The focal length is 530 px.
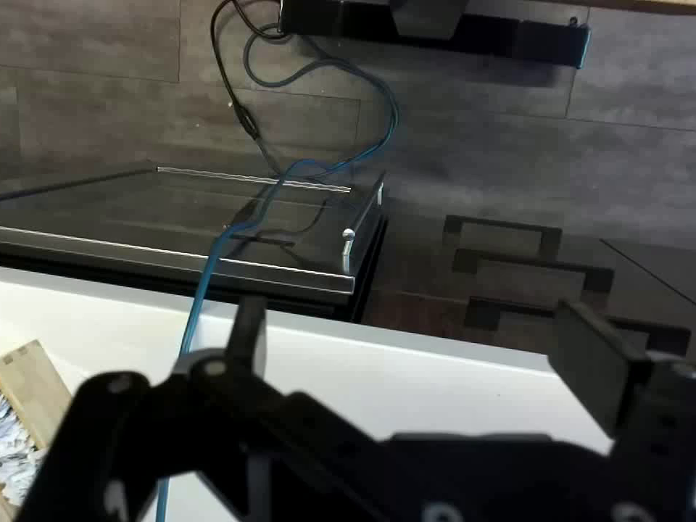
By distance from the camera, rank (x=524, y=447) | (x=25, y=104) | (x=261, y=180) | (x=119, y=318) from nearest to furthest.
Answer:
(x=524, y=447), (x=119, y=318), (x=261, y=180), (x=25, y=104)

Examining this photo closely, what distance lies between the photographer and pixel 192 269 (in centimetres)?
53.8

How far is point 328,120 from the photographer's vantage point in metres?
1.313

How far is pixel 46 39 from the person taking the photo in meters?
1.351

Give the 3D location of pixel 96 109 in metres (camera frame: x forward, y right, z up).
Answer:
(1.382, -0.675, 0.407)

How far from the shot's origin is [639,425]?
0.094m

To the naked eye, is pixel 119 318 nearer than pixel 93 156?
Yes

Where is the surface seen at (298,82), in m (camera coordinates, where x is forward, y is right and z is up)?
(1.299, -0.123, 0.438)

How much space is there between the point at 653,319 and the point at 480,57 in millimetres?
759

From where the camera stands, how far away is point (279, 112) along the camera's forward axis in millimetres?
1322

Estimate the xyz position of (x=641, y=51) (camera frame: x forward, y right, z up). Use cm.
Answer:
(120.4, 62.9, 45.2)

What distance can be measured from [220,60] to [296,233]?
2.672 ft

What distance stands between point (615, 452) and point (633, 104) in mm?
1340

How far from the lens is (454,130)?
1.288 metres

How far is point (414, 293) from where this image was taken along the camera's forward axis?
727 mm

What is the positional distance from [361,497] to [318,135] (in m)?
1.301

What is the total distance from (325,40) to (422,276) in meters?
0.729

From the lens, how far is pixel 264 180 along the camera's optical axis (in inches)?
45.15

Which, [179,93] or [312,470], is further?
[179,93]

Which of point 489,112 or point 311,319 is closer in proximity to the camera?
point 311,319

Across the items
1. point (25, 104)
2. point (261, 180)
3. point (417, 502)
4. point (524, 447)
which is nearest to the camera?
point (417, 502)

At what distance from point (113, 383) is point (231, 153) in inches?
51.99

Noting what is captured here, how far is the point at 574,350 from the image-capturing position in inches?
5.95
